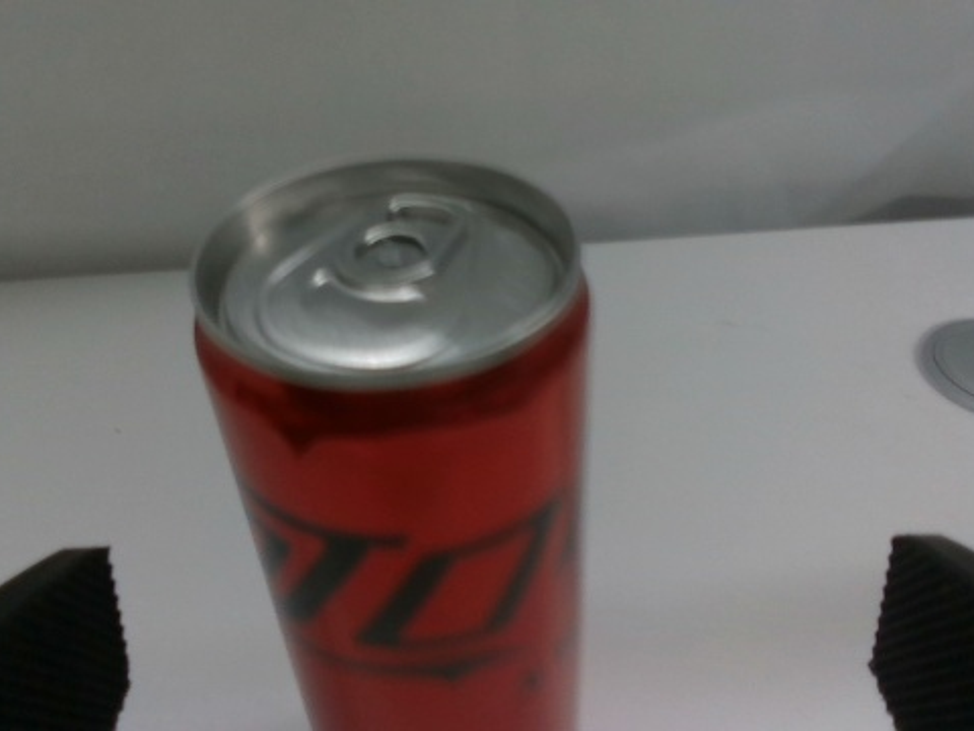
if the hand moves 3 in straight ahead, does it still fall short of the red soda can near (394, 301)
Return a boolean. false
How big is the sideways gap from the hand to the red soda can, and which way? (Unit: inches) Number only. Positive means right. -0.7
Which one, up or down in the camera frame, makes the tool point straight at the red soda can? up
